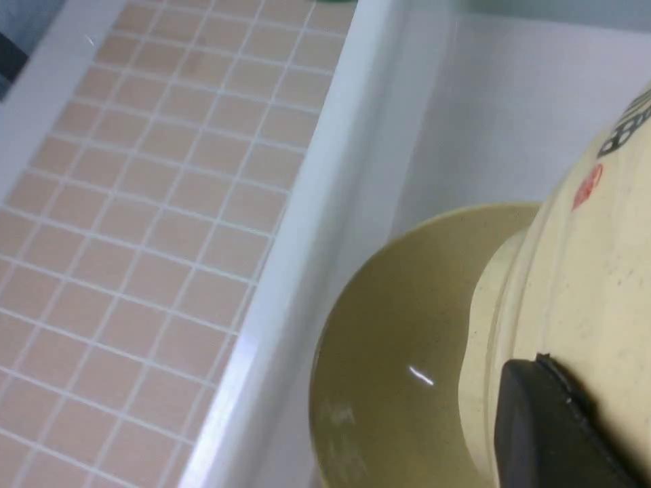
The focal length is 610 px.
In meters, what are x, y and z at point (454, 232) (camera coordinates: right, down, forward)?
(0.075, -0.007, 0.356)

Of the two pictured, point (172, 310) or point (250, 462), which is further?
point (172, 310)

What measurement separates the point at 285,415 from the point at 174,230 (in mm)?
225

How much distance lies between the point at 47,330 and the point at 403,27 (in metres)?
0.344

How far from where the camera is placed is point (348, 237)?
0.362m

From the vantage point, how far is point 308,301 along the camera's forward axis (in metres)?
0.316

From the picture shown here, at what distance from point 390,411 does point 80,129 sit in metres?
0.376

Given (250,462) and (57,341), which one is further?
(57,341)

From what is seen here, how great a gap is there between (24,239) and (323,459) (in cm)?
33.5

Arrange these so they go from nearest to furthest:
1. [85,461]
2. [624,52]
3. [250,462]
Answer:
[250,462]
[85,461]
[624,52]

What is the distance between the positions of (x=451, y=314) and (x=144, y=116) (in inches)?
12.99

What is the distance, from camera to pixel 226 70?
553 mm

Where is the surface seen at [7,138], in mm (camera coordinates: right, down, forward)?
(-282, -94, 550)

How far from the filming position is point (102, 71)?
57.0 centimetres

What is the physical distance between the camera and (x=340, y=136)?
1.098ft

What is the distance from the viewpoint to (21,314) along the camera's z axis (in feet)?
1.564

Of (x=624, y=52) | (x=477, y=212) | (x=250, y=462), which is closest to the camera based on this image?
(x=250, y=462)

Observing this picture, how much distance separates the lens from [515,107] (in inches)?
19.39

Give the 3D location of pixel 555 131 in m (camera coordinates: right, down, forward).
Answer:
(0.179, -0.087, 0.478)

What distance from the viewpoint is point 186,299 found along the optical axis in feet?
1.514

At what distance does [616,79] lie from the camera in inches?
19.21

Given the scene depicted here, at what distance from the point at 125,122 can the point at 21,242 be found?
0.134 m

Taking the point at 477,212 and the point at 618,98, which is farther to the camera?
the point at 618,98
